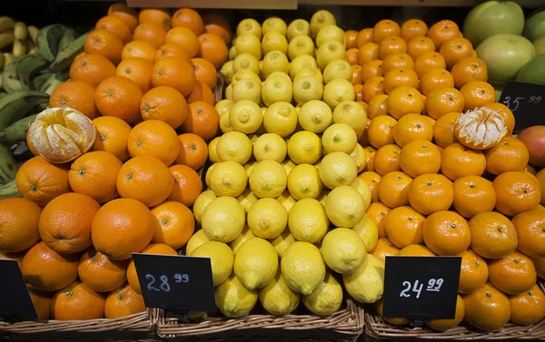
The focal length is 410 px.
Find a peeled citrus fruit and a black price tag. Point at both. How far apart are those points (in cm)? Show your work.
Peeled citrus fruit: pixel (62, 134), depth: about 51.7 cm
Black price tag: pixel (175, 282), depth: about 47.0 cm
Offset across the image: about 23.1 cm
Depth offset = 51.7 - 47.0 = 4.7 cm
Distance = sqrt(offset across the image^2 + depth offset^2) = sqrt(23.1^2 + 4.7^2) = 23.6 cm
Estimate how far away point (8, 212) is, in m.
0.501
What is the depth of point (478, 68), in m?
0.668
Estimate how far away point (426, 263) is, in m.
0.458
